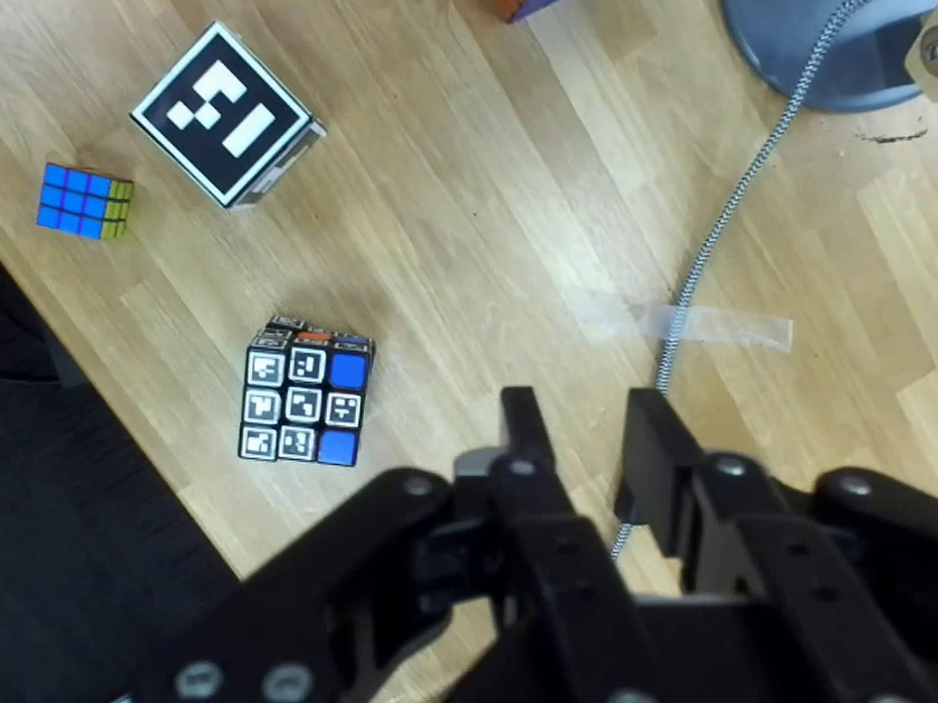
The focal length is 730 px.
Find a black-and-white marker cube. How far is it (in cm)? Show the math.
Pixel: (221, 117)
Opposite edges: (181, 167), (271, 74)
Span in pixels = √((271 − 181)² + (167 − 74)²) = 129 px
Physical span ≈ 5.4 cm
Depth = focal length × physical span ÷ span in pixels = 730 × 5.4 ÷ 129 = 30.6 cm
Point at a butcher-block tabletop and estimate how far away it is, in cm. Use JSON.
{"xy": [474, 246], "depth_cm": 37.6}
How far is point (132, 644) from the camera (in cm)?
121.9
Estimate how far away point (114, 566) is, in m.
1.19
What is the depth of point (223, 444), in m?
0.39
